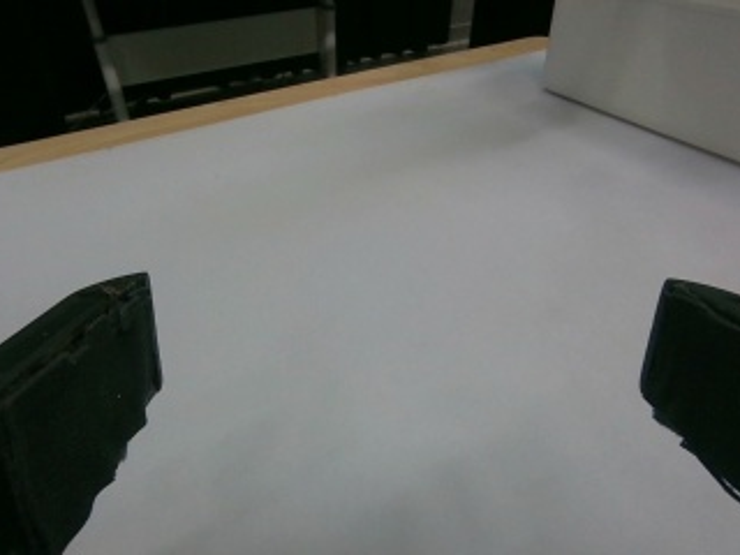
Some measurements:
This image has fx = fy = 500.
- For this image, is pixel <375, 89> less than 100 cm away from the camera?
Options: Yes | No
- Yes
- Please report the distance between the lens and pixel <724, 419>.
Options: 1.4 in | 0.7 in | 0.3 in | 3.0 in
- 3.0 in
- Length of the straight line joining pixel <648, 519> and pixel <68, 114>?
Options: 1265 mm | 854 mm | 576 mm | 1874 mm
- 1874 mm
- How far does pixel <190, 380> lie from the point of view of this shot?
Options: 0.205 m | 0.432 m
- 0.205 m
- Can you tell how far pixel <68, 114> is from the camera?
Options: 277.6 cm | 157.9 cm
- 157.9 cm
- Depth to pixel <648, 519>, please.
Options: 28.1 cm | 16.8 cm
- 16.8 cm
